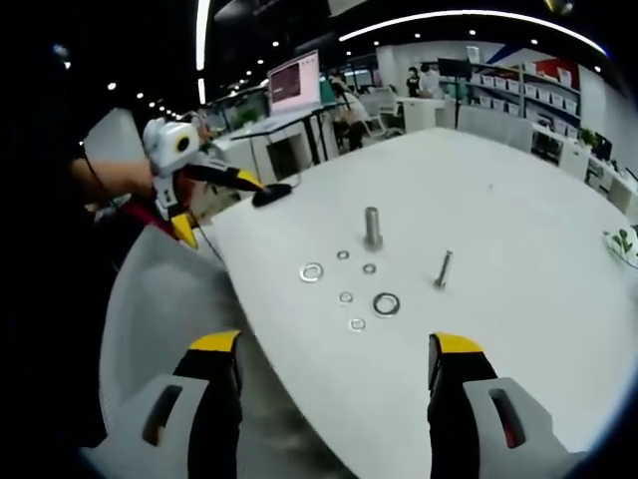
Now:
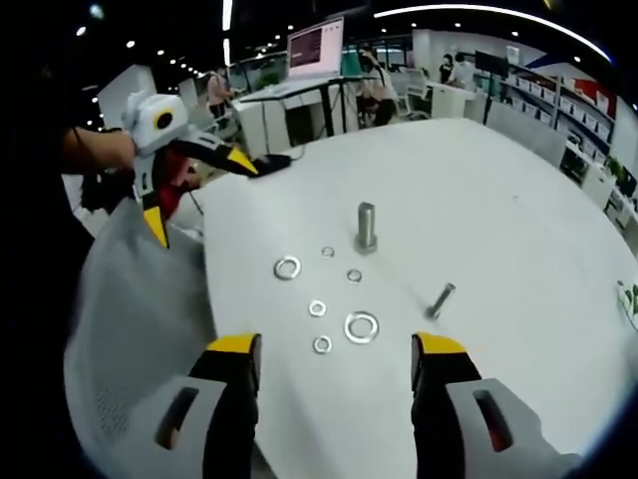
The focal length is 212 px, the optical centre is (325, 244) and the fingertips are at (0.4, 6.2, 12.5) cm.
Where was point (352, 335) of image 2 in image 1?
[379, 313]
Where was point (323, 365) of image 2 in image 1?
[360, 341]
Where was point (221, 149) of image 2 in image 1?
[230, 170]
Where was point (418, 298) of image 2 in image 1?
[425, 276]
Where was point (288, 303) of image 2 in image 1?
[318, 299]
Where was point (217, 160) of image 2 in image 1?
[228, 180]
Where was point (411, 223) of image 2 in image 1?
[407, 221]
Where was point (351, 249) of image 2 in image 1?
[362, 249]
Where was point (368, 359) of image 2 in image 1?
[396, 328]
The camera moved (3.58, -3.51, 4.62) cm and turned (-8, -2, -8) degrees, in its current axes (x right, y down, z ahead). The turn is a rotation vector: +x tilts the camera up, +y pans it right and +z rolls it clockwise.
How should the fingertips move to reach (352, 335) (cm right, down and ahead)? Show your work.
Same point in image 1: (379, 313)
Lens distortion: small
With the camera's turn undone = (379, 313) rotated by (8, 2, 8) degrees = (377, 289)
Shift in y = 289 - 335 = -46 px
Pixels from centre = 289 - 244 = 45 px
Depth = (focal length * move down - pixels from centre * move ahead) / shift = (212 * (-3.51) - 45 * 4.62) / (-46) = (-744.12 - 207.9) / (-46) = -952.02 / (-46) = 20.7 cm
Right of the camera: about 2.8 cm
Down from the camera: about 9.6 cm
Offset = (right, down, depth) - fingertips = (2.8, 9.6, 20.7) - (0.4, 6.2, 12.5) = (2.4, 3.4, 8.2) cm
Would the fingertips close on that exact spot? no
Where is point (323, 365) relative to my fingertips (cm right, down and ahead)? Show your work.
Same point in image 1: (360, 341)
Lens distortion: too large to triangulate
Estimated depth: about 18.0 cm
Right of the camera: about -0.2 cm
Down from the camera: about 11.7 cm
Offset = (right, down, depth) - fingertips = (-0.2, 11.7, 18.0) - (0.4, 6.2, 12.5) = (-0.6, 5.5, 5.5) cm
Would the fingertips close on that exact spot? no
